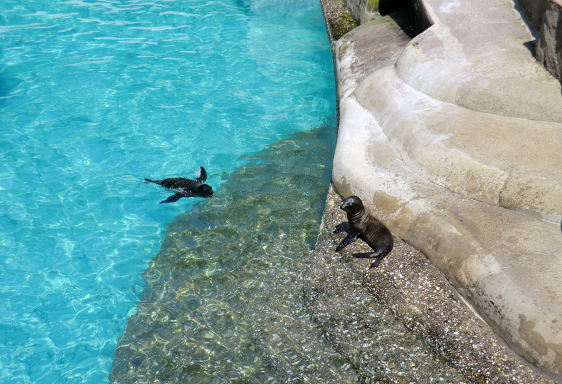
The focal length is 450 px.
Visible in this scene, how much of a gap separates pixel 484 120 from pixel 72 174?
21.6 feet

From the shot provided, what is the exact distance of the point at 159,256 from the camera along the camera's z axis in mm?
6414

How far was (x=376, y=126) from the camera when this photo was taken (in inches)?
258

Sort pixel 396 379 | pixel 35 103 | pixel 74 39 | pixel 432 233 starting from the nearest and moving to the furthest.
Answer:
pixel 396 379
pixel 432 233
pixel 35 103
pixel 74 39

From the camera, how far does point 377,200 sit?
5375 mm

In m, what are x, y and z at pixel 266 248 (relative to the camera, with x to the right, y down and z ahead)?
(-0.19, 0.77, 6.16)

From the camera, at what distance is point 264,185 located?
7.65 metres

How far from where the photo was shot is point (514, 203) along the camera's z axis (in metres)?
4.78

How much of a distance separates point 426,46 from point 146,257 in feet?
17.0

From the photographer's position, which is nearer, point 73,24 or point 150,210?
point 150,210

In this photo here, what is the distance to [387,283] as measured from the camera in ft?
15.1

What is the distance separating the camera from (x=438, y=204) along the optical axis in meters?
5.04

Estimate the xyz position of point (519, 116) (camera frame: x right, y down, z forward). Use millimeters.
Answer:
(2863, -908, 5461)

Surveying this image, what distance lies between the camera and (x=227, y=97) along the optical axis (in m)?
10.3

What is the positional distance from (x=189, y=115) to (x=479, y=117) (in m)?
5.99

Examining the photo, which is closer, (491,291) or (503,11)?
(491,291)

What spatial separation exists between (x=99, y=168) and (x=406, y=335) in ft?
20.2

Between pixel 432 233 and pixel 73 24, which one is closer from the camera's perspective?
pixel 432 233

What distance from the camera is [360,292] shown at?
463 cm

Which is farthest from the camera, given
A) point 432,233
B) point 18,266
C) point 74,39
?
point 74,39

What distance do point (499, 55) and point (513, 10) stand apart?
142 cm

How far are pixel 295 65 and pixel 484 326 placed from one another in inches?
341

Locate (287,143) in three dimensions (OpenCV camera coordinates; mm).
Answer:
(128, -935, 8836)
